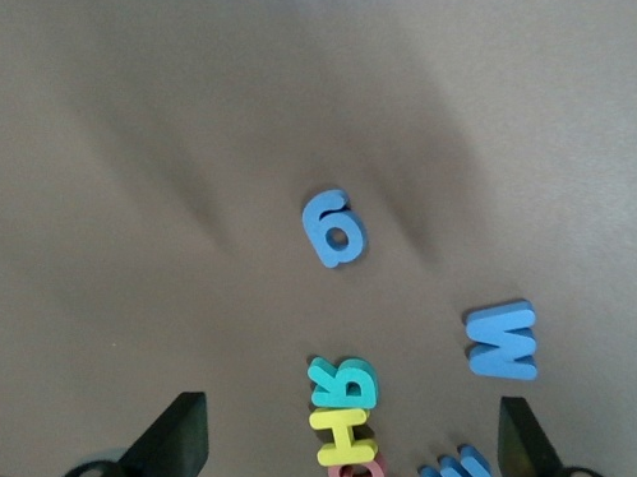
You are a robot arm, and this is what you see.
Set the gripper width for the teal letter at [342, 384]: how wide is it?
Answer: Maybe 3.3 centimeters.
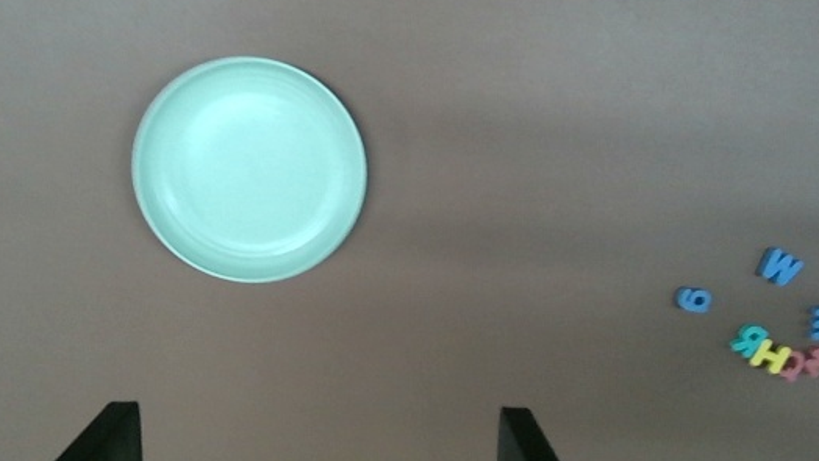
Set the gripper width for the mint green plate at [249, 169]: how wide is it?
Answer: Maybe 20.2 centimeters.
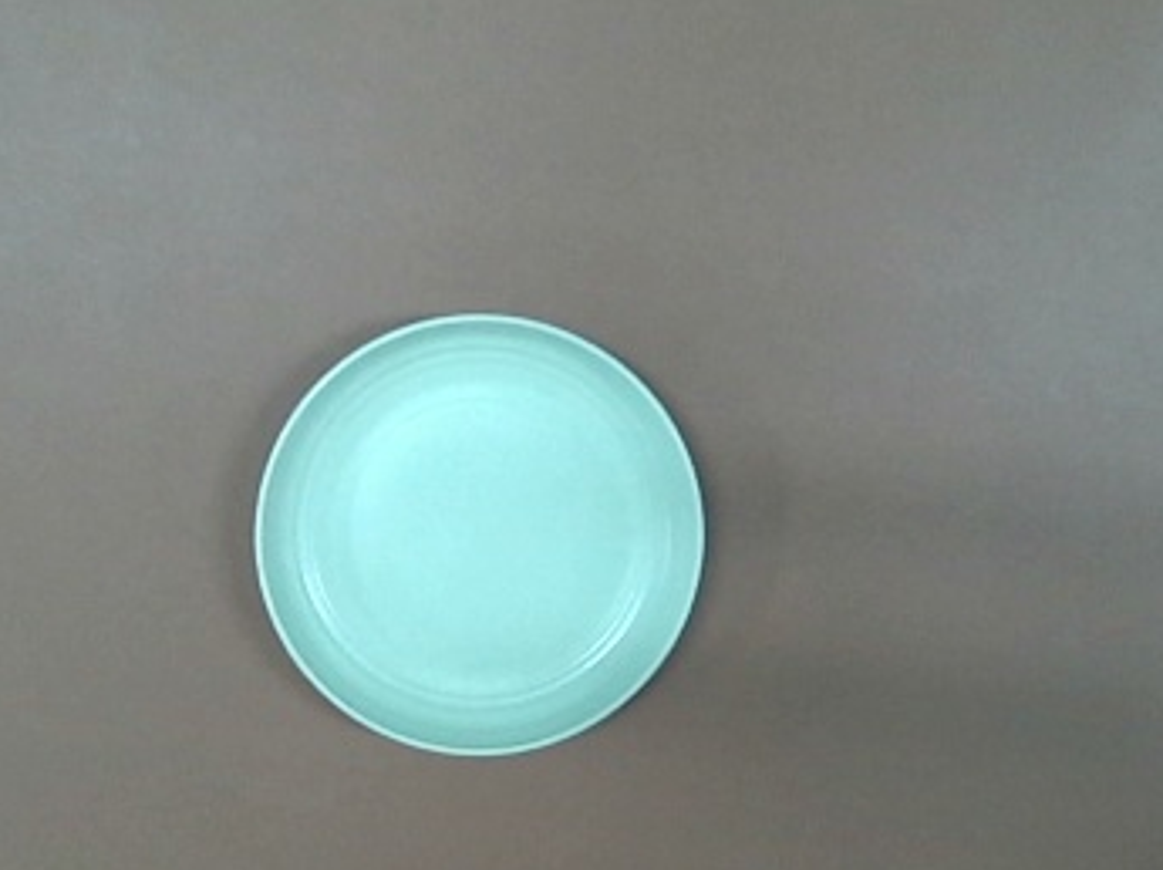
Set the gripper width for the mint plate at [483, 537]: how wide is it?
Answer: Maybe 20.0 centimeters.
